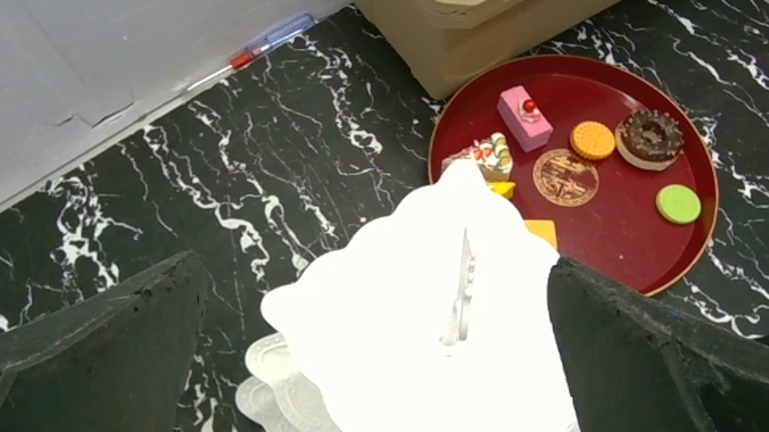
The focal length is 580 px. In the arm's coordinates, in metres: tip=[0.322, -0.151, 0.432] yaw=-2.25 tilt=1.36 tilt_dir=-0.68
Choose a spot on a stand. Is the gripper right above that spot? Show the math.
Stand: pixel (415, 361)
Going straight down, the gripper lands at: (377, 372)
Gap right in the image ≈ 0.020 m
Gap up in the image ≈ 0.006 m
Image right, in the arm's axes = (cos(yaw), sin(yaw)) = (cos(-2.25), sin(-2.25)) = (-0.628, -0.778)
Image up, in the arm's axes = (-sin(yaw), cos(yaw)) = (0.778, -0.628)
Move = gap right · image right + gap up · image up = 0.020 · (-0.628, -0.778) + 0.006 · (0.778, -0.628) = (-0.008, -0.019) m
Target = tip + move = (0.322, -0.151) + (-0.008, -0.019) = (0.314, -0.170) m
Distance to move = √((-0.008)² + (-0.019)²) = 0.021 m
Lined up (within 0.02 m)? 0.021 ≥ 0.02, so no
